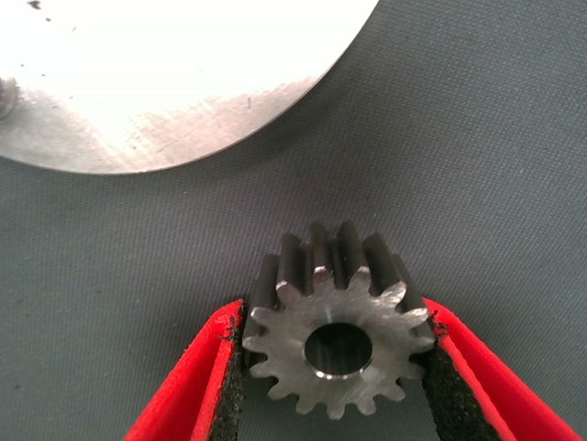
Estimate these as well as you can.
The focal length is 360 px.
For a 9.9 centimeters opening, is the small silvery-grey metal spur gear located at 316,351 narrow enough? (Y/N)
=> Y
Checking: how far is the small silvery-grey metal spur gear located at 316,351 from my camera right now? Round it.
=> 0.08 meters
